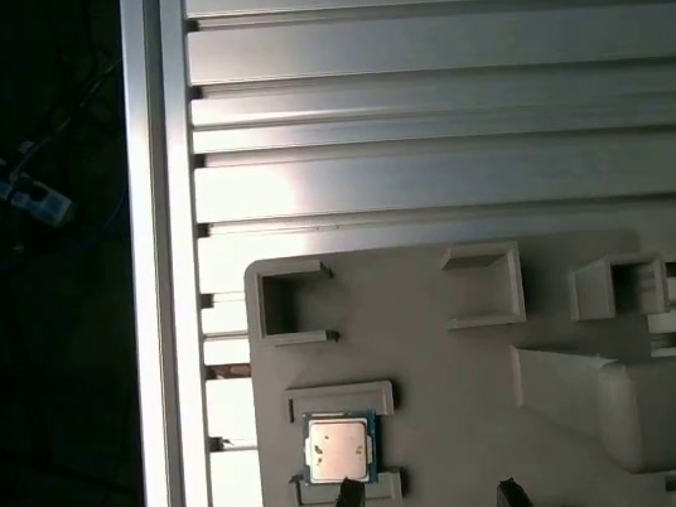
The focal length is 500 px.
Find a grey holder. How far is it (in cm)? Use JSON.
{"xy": [632, 280], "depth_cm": 25.3}
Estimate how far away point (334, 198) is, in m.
0.28
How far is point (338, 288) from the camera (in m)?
0.27
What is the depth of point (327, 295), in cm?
27.1
